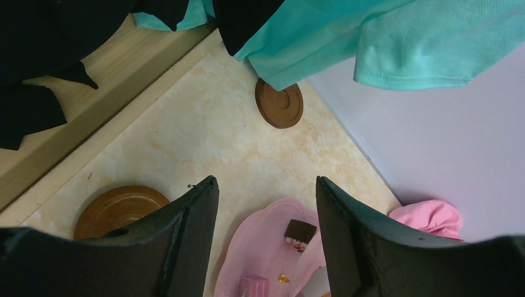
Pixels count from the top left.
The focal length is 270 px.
gap fingertips the brown saucer at 124,204 - 23.3 centimetres
